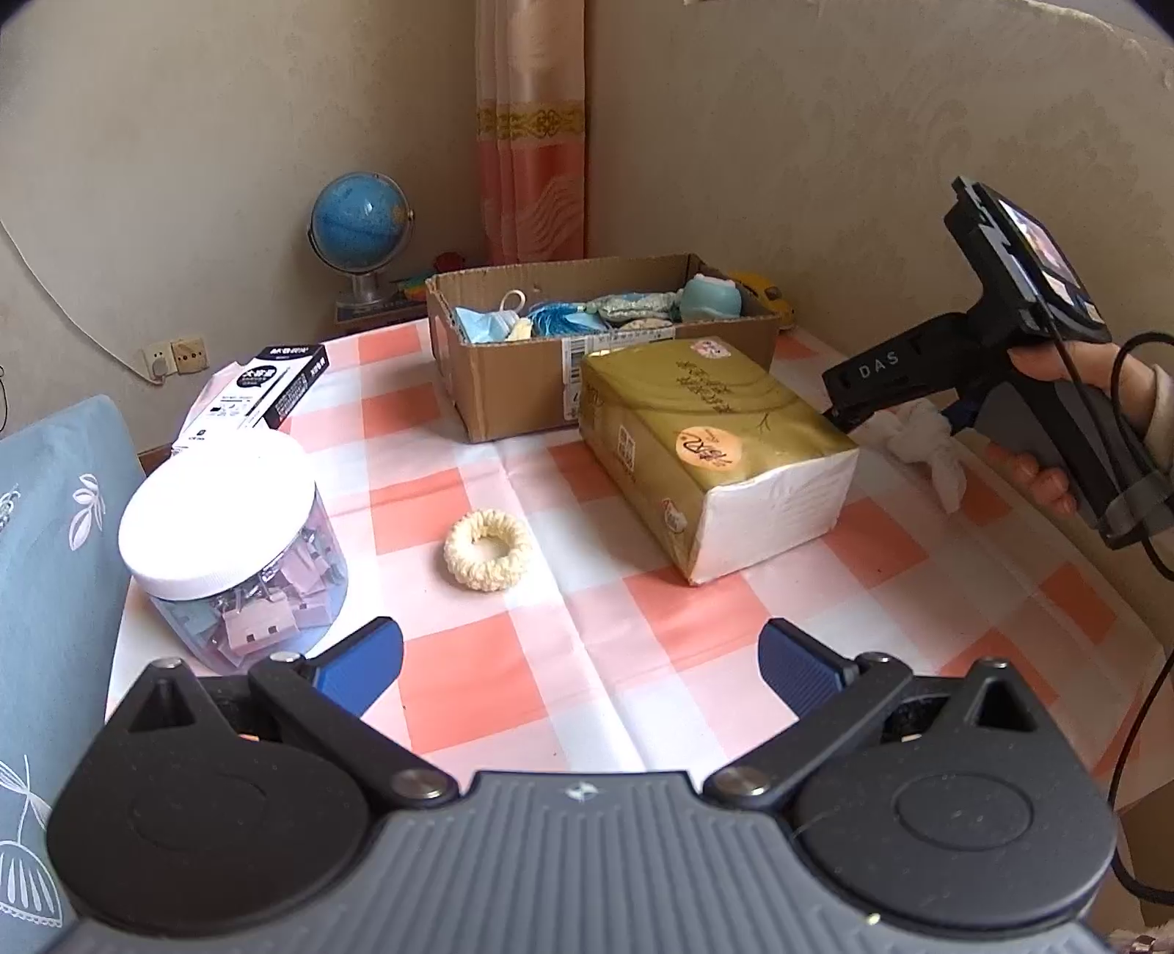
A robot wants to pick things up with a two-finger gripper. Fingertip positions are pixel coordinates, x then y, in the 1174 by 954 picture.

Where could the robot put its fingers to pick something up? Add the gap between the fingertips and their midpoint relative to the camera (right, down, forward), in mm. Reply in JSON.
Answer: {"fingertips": [[424, 567], [553, 546]], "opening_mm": 64, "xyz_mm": [-44, 31, 261]}

